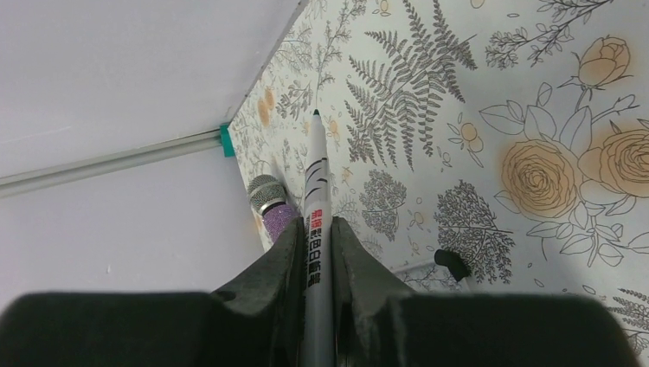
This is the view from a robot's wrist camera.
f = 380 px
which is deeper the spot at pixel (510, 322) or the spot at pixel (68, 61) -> The spot at pixel (68, 61).
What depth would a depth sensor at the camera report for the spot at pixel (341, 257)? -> 9.9 centimetres.
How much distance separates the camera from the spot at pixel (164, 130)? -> 65.2 centimetres.
